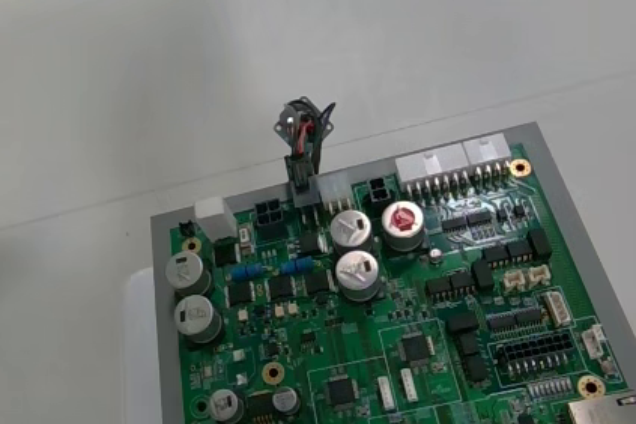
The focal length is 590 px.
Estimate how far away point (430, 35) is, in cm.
50.2
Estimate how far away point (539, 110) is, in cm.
44.3
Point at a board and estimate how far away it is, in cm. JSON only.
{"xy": [507, 396], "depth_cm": 22.8}
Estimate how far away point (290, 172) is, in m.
0.279
